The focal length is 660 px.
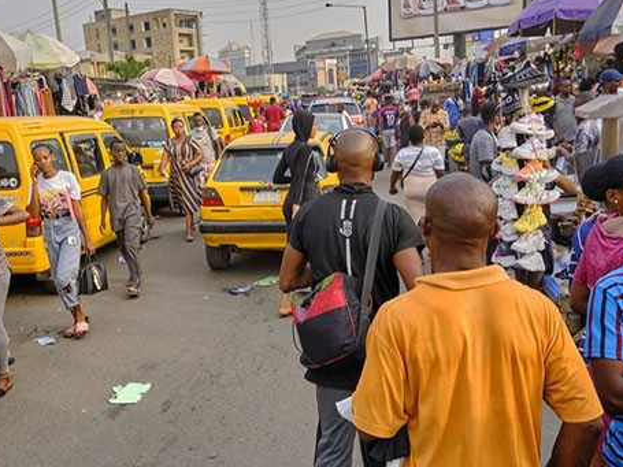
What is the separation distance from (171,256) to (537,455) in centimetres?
769

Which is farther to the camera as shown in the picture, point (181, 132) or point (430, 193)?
point (181, 132)

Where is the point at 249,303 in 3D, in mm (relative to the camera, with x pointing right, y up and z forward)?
(-671, -754, 7079)

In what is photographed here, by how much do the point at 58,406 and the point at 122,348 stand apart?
3.78 feet

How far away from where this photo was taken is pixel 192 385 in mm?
5036

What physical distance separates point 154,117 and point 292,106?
16329 millimetres

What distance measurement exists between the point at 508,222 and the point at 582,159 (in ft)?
10.2

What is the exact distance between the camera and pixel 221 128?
51.8 ft

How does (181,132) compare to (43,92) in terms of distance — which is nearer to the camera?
(181,132)

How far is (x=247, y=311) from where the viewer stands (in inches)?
268

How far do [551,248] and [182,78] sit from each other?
18.1 metres

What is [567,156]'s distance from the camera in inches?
320

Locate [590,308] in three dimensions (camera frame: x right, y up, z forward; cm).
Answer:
(88, -24, 219)

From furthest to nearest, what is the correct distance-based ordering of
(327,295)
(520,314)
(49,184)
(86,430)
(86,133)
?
1. (86,133)
2. (49,184)
3. (86,430)
4. (327,295)
5. (520,314)

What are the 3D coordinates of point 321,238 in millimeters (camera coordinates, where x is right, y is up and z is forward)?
(38, -24, 2888)

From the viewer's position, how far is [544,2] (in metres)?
14.8

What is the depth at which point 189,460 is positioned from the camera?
3953 mm

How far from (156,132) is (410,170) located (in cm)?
638

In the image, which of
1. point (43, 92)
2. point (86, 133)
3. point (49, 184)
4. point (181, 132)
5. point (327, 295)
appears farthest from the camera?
point (43, 92)

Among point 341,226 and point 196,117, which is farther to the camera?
point 196,117

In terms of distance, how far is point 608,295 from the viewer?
214 centimetres

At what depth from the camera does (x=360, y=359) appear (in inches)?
105

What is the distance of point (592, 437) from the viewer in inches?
76.1
